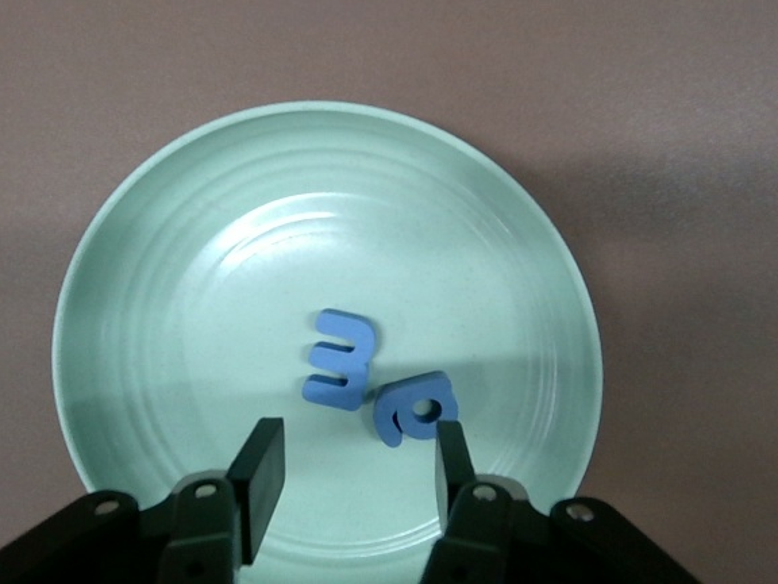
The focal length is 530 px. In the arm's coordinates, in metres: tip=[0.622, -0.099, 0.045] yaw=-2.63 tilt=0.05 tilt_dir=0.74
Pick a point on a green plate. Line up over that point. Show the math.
Green plate: pixel (284, 212)
Going straight down, the gripper lands at: (370, 413)
Gap right in the image: about -0.032 m
Gap up in the image: about 0.079 m
Image right, in the arm's axes = (cos(yaw), sin(yaw)) = (cos(-2.63), sin(-2.63)) = (-0.872, -0.490)
Image up, in the arm's axes = (-sin(yaw), cos(yaw)) = (0.490, -0.872)
Move = gap right * image right + gap up * image up = -0.032 * (-0.872, -0.490) + 0.079 * (0.490, -0.872) = (0.067, -0.053) m
Goal = tip + move = (0.622, -0.099) + (0.067, -0.053) = (0.689, -0.152) m
Length of the move = sqrt(0.067^2 + (-0.053)^2) = 0.085 m
Lined up to begin with (within 0.02 m)? 0.085 >= 0.02, so no
